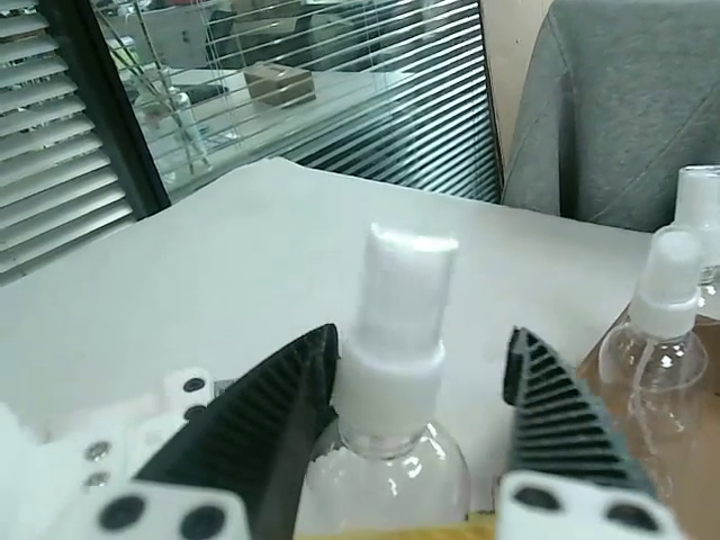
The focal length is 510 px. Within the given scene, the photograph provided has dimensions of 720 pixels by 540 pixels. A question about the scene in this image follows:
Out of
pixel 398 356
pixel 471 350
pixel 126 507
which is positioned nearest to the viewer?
pixel 126 507

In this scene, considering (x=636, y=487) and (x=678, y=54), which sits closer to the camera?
(x=636, y=487)

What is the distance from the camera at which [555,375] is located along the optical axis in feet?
0.355

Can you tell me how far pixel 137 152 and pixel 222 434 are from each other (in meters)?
0.700

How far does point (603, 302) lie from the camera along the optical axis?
40.9 cm

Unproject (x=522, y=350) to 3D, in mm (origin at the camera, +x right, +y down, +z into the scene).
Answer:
(35, 19, 118)

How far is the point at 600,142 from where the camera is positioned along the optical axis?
0.483 meters

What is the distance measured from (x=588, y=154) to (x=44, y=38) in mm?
629

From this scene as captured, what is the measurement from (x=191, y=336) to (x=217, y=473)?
398 mm

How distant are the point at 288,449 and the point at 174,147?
77.8 cm

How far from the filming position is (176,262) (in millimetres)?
579

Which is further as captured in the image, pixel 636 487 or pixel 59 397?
pixel 59 397

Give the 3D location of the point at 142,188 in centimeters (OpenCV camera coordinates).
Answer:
(-32.2, -11.6, 71.7)

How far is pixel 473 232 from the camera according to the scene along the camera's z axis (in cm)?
52.4

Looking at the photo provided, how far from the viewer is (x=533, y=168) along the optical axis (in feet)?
1.799

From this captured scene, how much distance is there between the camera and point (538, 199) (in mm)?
562

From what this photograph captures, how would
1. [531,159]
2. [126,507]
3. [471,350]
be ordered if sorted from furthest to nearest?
[531,159] → [471,350] → [126,507]

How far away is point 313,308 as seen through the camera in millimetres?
470

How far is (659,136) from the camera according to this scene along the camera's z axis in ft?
1.466

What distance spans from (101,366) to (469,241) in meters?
0.357

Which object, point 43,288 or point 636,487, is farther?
point 43,288

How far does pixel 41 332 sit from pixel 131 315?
0.083 meters

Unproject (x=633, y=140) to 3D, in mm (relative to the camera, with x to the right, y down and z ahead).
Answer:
(238, -118, 461)
